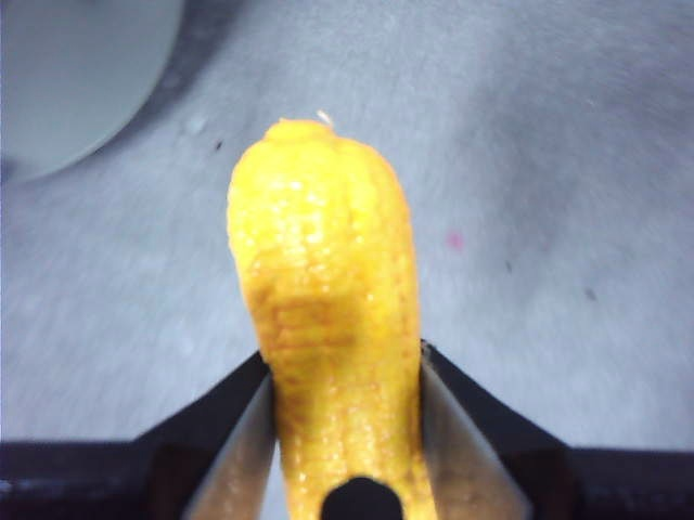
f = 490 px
deeper of the surface at (177,420) and the surface at (62,317) = the surface at (62,317)
more distant: the surface at (210,437) or the surface at (59,264) = the surface at (59,264)
the surface at (62,317) → the surface at (475,138) length = 11.3 in
the surface at (177,420) to the surface at (210,437) straight line = 0.3 in
